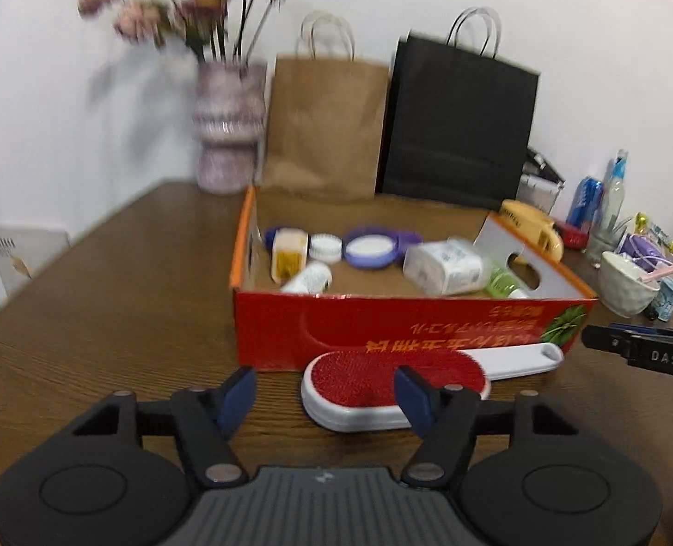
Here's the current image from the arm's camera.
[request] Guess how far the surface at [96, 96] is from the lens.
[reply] I'd estimate 560 mm.
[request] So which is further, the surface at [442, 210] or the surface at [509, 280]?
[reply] The surface at [442, 210] is further.
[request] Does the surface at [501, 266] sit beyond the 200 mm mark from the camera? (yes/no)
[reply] yes
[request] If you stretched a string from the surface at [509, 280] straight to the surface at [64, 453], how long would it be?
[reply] Close to 404 mm.
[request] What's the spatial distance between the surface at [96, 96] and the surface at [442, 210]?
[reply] Estimated: 757 mm.
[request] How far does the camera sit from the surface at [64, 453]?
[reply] 49 mm from the camera.
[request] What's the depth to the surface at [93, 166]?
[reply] 640 mm or so.
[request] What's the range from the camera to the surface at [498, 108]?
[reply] I'd say 498 mm.
